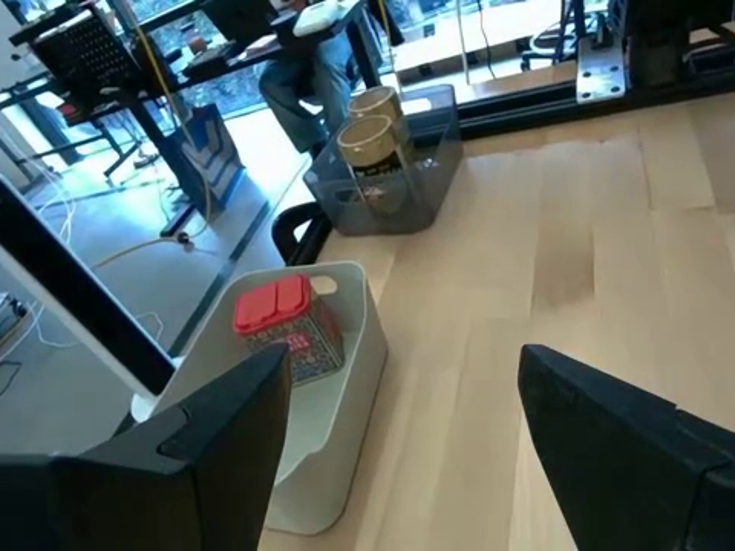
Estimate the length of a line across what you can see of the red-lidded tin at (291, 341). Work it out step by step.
True span ≈ 9.2 cm
Edges: (267, 283), (308, 380)
Span in pixels = √((308 - 267)² + (380 - 283)²) = 105 px
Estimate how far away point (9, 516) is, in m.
0.036
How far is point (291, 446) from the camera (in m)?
0.395
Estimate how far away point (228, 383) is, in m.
0.083
